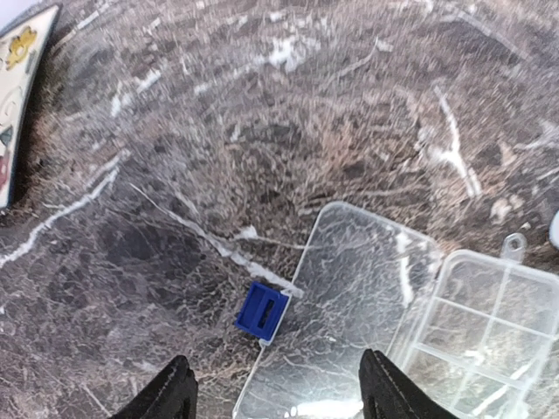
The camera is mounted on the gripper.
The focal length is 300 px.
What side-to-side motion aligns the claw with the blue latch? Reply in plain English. The lateral shift required before the jaws line up with the blue latch is 0.6 cm left.
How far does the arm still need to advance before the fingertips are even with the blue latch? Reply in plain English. The axial distance from the jaws to the blue latch is 4.9 cm.
